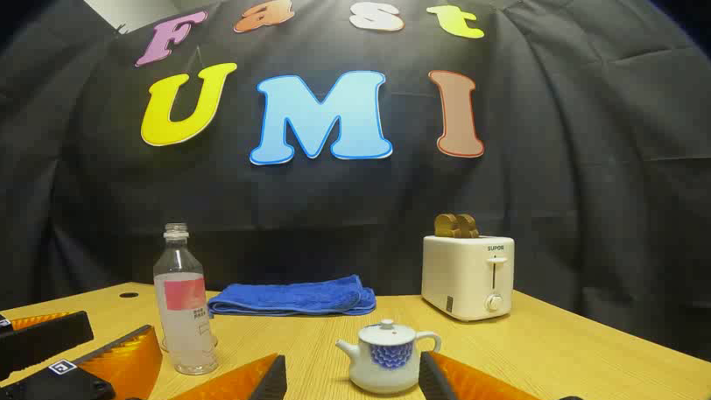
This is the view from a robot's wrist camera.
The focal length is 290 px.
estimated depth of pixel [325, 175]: 670 millimeters.
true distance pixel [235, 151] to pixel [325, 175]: 245 millimeters.
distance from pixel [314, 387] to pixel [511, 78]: 1051 millimeters.
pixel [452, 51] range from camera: 765 millimeters.
